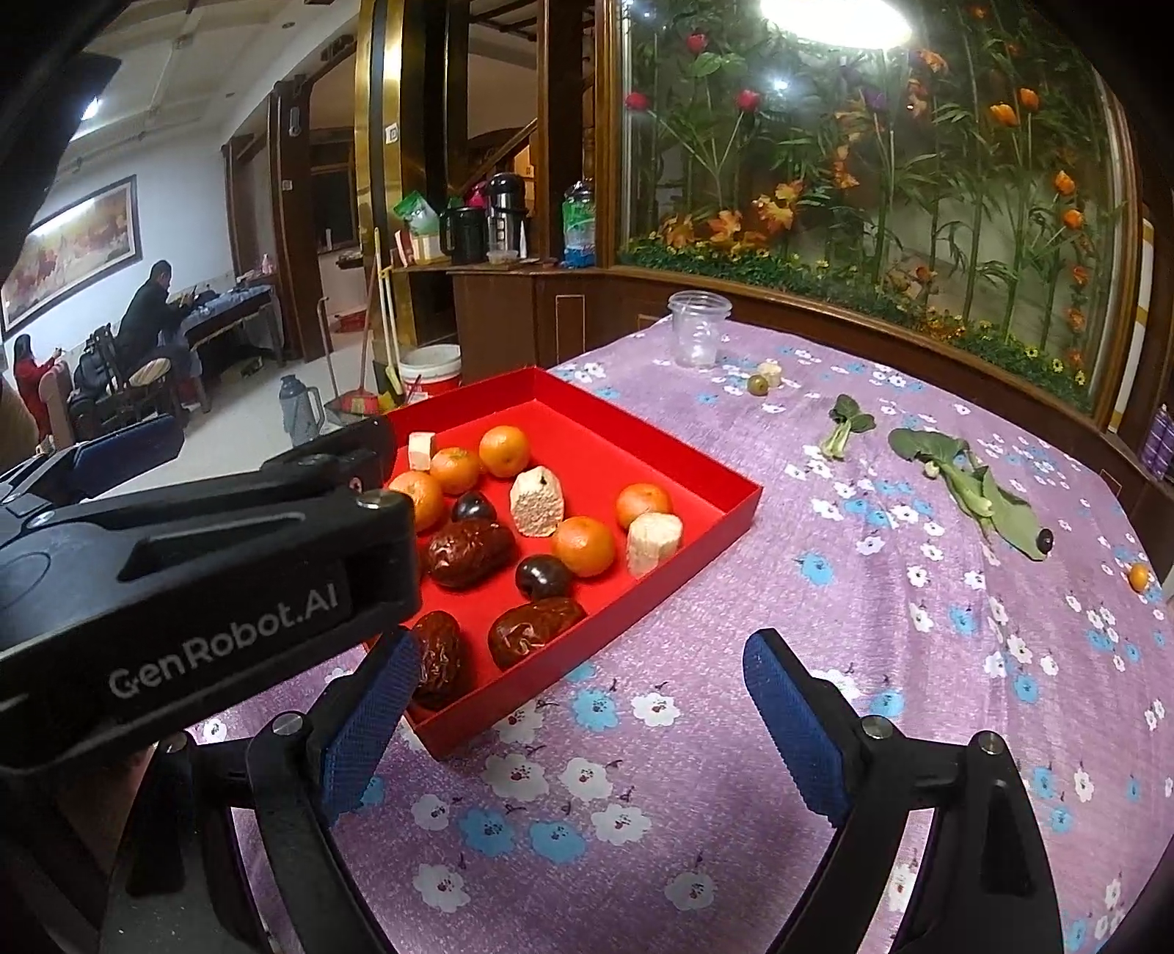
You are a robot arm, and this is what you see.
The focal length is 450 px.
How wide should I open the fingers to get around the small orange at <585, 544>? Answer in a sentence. It's about 34 mm across.
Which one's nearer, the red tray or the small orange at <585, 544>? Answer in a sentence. It looks like the small orange is nearer.
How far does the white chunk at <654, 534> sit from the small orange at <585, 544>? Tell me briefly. approx 36 mm
